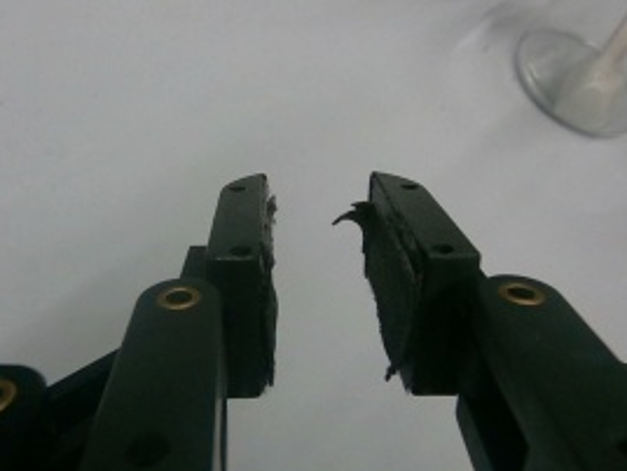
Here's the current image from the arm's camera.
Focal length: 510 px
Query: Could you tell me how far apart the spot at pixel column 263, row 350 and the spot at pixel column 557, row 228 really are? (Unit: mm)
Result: approx. 200 millimetres
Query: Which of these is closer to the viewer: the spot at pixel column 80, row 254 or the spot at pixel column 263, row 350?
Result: the spot at pixel column 263, row 350
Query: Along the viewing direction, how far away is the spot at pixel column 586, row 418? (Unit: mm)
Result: approx. 55 millimetres
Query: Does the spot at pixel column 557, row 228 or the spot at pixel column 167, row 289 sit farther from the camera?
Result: the spot at pixel column 557, row 228
